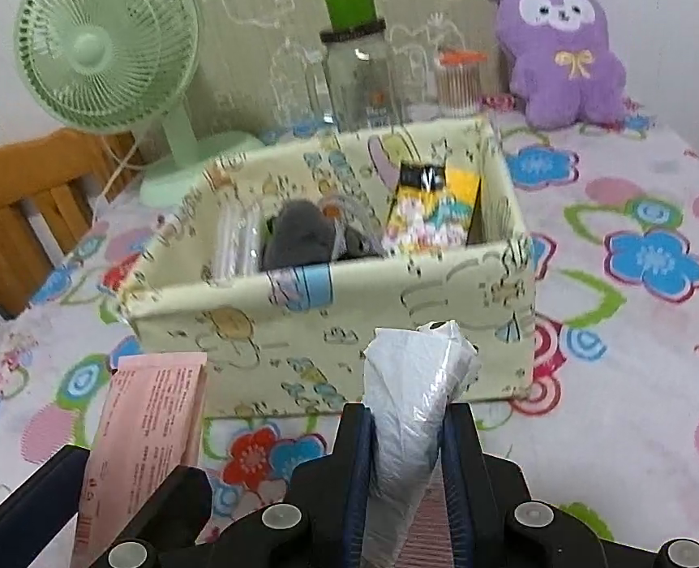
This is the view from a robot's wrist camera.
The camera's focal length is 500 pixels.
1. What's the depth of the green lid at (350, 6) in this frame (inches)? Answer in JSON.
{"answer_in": 18.1}
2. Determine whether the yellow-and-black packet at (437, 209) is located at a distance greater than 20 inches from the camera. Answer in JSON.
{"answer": false}
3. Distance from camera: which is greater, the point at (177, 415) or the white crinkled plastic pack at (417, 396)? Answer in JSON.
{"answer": "point at (177, 415)"}
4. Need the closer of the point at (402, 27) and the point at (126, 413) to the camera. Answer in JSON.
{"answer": "point at (126, 413)"}
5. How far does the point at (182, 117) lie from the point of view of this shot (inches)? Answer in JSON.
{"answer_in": 22.2}
